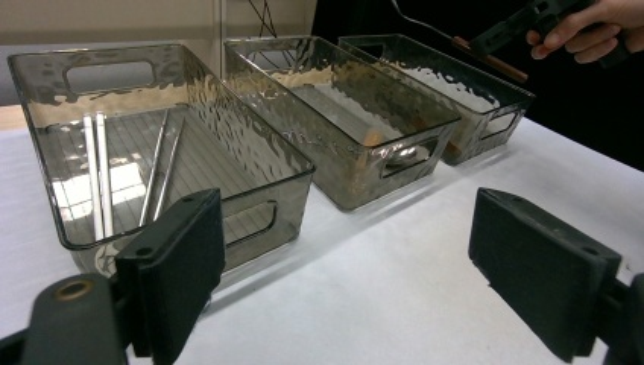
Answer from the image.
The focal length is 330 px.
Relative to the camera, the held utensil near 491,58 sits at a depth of 40 centimetres.
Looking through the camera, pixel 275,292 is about 24 centimetres away.
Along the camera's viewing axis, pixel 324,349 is 22 centimetres out.
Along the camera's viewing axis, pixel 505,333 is 25 centimetres out.
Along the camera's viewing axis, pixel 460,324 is 25 centimetres out.
